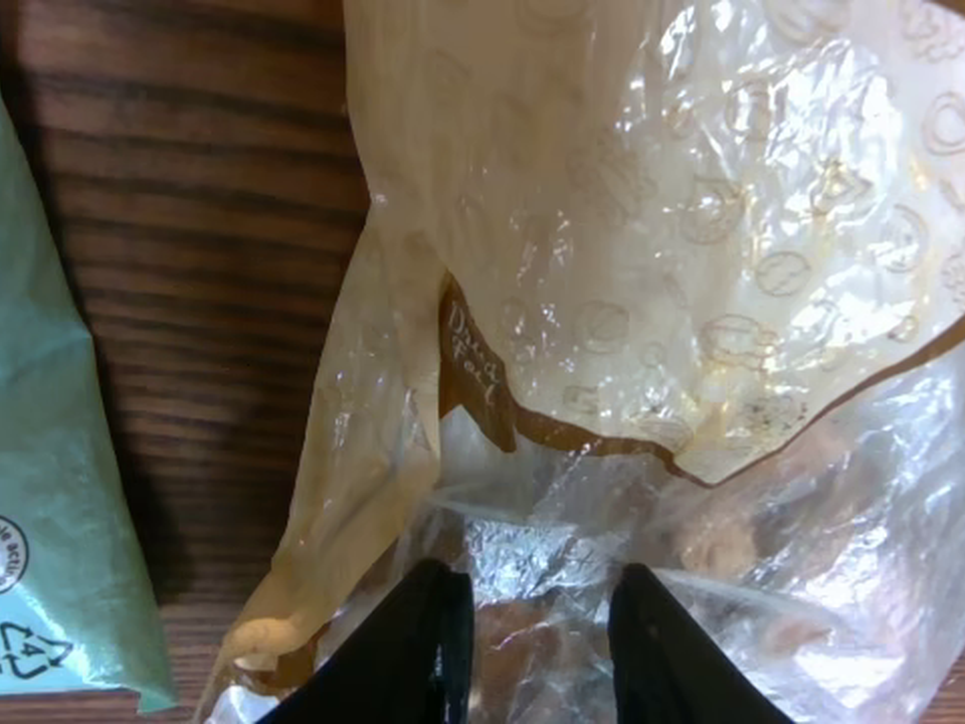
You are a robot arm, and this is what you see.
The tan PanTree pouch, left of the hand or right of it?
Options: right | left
right
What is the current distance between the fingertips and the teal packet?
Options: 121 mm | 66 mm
66 mm
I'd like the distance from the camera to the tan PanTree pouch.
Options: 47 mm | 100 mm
100 mm
